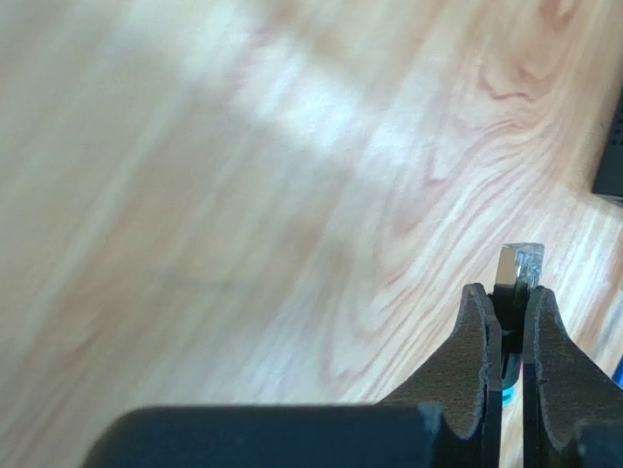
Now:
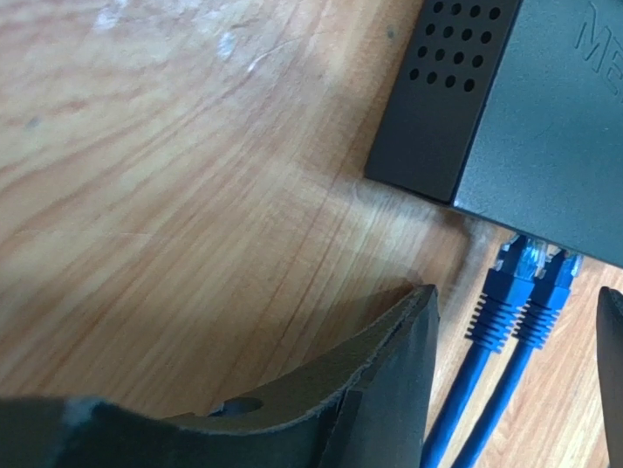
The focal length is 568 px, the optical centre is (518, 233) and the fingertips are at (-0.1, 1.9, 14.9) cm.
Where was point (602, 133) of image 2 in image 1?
out of view
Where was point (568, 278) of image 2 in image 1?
out of view
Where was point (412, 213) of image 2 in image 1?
[614, 215]
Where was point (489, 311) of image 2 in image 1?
out of view
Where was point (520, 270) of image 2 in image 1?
out of view
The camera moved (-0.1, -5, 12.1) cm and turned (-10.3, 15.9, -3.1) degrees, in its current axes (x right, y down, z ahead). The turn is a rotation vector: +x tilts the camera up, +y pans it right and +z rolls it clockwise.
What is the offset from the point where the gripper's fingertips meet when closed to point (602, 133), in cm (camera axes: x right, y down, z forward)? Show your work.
Same point in image 1: out of view, so can't triangulate
Estimated depth ≈ 15.5 cm
Right of the camera = (x - centre x) · depth / focal length = (602 - 518) · 15.5 / 568 = 2.3 cm
Down from the camera = (y - centre y) · depth / focal length = (133 - 233) · 15.5 / 568 = -2.7 cm
Offset = (right, down, depth) - fingertips = (2.3, -2.7, 15.5) - (-0.1, 1.9, 14.9) = (2.4, -4.6, 0.6) cm
Would the fingertips close on that exact spot? no
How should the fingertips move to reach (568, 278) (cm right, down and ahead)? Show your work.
Same point in image 1: out of view, so can't triangulate
Estimated depth ≈ 18.5 cm
Right of the camera = (x - centre x) · depth / focal length = (568 - 518) · 18.5 / 568 = 1.6 cm
Down from the camera = (y - centre y) · depth / focal length = (278 - 233) · 18.5 / 568 = 1.5 cm
Offset = (right, down, depth) - fingertips = (1.6, 1.5, 18.5) - (-0.1, 1.9, 14.9) = (1.7, -0.4, 3.6) cm
Would the fingertips close on that exact spot? no
